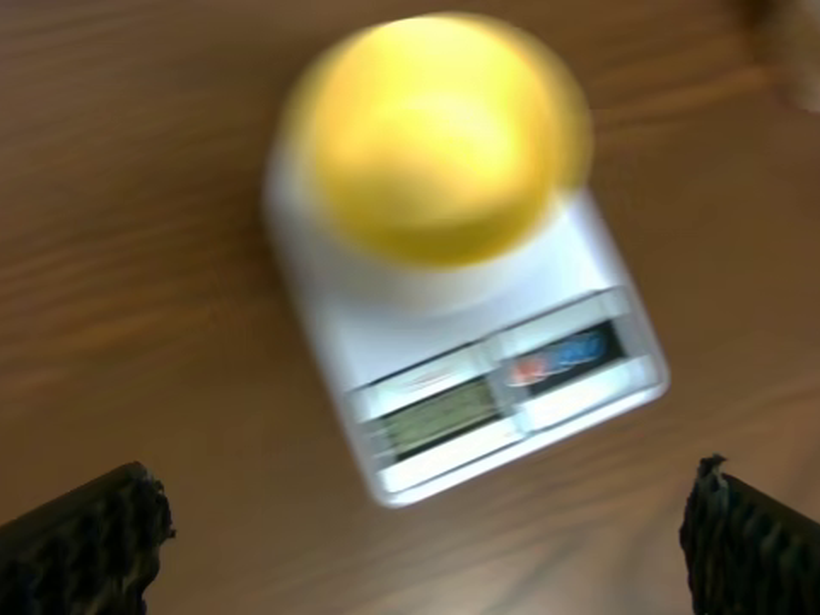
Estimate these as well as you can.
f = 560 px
**Question:** How far forward until the jaws are level with the yellow scoop at (438, 118) in m? Format: JSON
**Answer:** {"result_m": 0.223}

**Question:** How far back from the lens is the white scale at (465, 386) in m? Format: JSON
**Answer:** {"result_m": 0.275}

**Question:** Which way and how far, horizontally and vertically, to line the fingers up with the yellow scoop at (438, 118) in m? Format: JSON Positive means right and up.
**Answer:** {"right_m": 0.004, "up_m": 0.035}

**Question:** Sideways distance, fingertips to the white scale at (465, 386) in m? Format: JSON Use signs: + is right.
**Answer:** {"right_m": 0.018}

